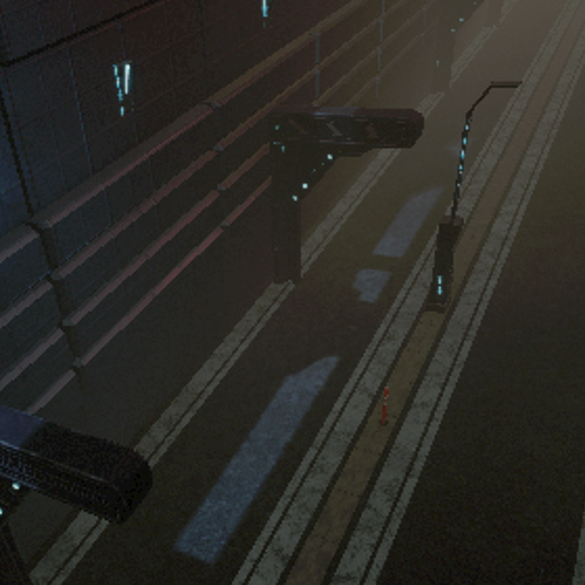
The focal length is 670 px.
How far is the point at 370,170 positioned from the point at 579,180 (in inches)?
268

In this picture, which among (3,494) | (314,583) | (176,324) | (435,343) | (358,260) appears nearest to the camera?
(3,494)

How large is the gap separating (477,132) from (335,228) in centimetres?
973

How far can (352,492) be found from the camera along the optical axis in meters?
13.3

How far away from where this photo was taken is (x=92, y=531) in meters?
12.2

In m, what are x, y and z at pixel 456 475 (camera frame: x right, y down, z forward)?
(3.13, 3.67, 13.75)

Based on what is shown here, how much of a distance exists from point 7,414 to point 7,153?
13.2 ft

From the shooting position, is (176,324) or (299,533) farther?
(176,324)

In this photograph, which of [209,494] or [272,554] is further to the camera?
[209,494]

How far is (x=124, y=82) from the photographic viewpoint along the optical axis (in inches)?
467

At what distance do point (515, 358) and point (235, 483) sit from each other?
7538mm

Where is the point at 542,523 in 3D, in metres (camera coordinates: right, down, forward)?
(4.39, 4.24, 12.78)

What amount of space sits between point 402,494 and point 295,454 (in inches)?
89.4

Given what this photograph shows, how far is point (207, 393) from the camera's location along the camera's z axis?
15.9m

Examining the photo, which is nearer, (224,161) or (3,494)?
(3,494)

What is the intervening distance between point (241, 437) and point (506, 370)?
6382 mm

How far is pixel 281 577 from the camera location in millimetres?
11564

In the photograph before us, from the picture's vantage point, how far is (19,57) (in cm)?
934

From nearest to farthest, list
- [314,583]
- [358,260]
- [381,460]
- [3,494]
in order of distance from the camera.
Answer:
[3,494], [314,583], [381,460], [358,260]

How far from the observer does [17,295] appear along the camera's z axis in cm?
993

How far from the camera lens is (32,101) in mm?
9954

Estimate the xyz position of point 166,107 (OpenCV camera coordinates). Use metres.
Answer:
(-2.57, -3.59, 13.52)

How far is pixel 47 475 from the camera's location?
746 cm
